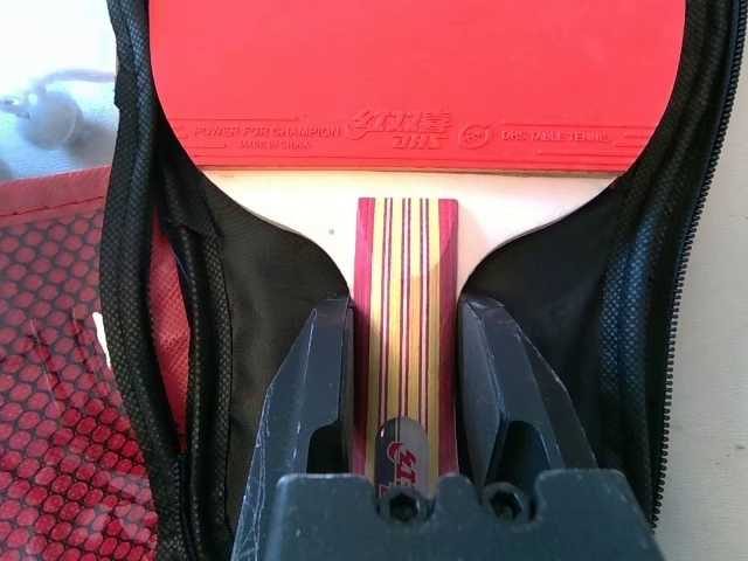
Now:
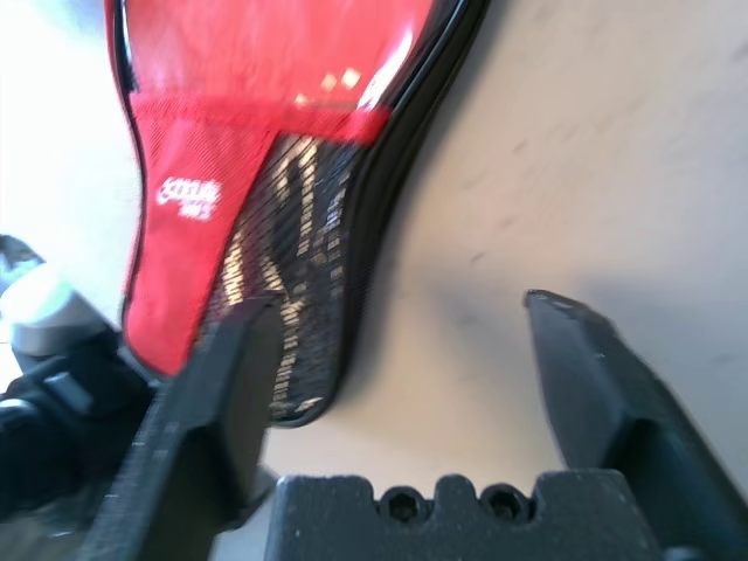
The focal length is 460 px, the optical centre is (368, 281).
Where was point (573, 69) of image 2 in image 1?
out of view
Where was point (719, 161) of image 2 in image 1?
out of view
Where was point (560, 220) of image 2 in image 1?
out of view
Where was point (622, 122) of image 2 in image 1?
out of view
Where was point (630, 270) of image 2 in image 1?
out of view
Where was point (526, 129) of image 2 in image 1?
out of view
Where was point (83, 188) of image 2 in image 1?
out of view
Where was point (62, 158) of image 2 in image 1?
out of view
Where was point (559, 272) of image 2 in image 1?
out of view
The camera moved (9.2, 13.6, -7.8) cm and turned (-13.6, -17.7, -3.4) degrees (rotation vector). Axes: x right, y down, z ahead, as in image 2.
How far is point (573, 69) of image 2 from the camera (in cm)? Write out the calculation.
Match in image 1: out of view, so can't triangulate
Depth ≈ 15.1 cm
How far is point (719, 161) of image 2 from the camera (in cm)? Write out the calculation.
Match in image 1: out of view, so can't triangulate
Depth ≈ 13.5 cm
